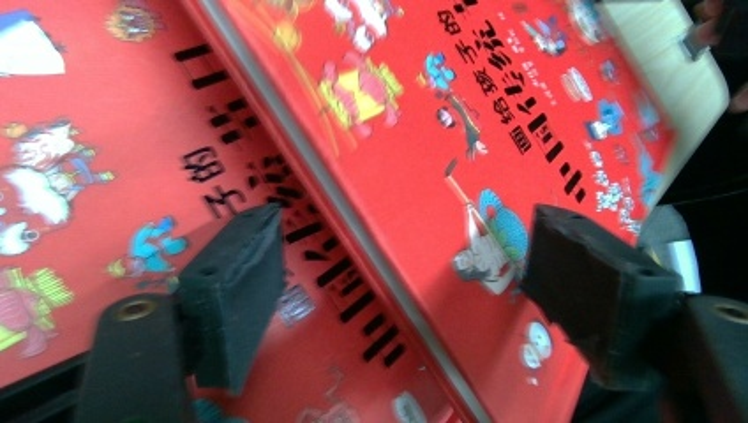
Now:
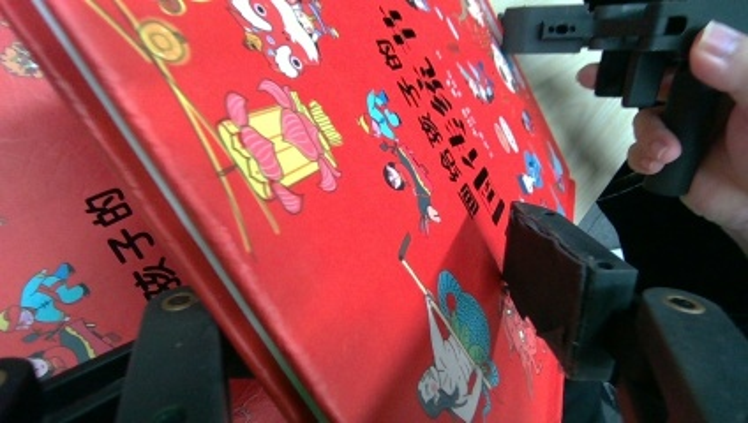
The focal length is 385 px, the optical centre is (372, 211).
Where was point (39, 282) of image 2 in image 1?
[148, 234]
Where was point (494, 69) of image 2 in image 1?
[569, 22]
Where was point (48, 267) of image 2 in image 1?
[154, 219]
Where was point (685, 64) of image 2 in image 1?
out of view
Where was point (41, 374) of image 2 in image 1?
hidden
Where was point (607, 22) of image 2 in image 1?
out of view
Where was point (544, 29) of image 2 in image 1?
out of view
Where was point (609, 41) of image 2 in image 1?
out of view
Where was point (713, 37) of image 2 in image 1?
out of view
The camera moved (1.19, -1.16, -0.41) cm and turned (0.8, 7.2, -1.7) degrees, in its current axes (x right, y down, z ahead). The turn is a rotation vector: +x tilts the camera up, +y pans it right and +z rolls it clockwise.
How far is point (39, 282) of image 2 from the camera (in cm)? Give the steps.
Same point in image 1: (148, 234)
Lens distortion: small
With the camera's turn undone = (148, 234) rotated by (-0.8, -7.2, 1.7) degrees = (77, 234)
Parallax in y = 234 - 282 = -48 px
Pixels from centre = 234 - 211 = 23 px
Depth = (focal length × move down - pixels from centre × move ahead) / parallax = (385 × (-1.16) - 23 × (-0.41)) / (-48) = (-446.6 - (-9.43)) / (-48) = -437.17 / (-48) = 9.1 cm
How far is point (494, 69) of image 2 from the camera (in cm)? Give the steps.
Same point in image 1: (569, 22)
Lens distortion: small
With the camera's turn undone = (569, 22) rotated by (-0.8, -7.2, 1.7) degrees = (515, 43)
Parallax in y = 43 - 69 = -26 px
Pixels from centre = 43 - 211 = -168 px
Depth = (focal length × move down - pixels from centre × move ahead) / parallax = (385 × (-1.16) - (-168) × (-0.41)) / (-26) = (-446.6 - 68.88) / (-26) = -515.48 / (-26) = 19.8 cm
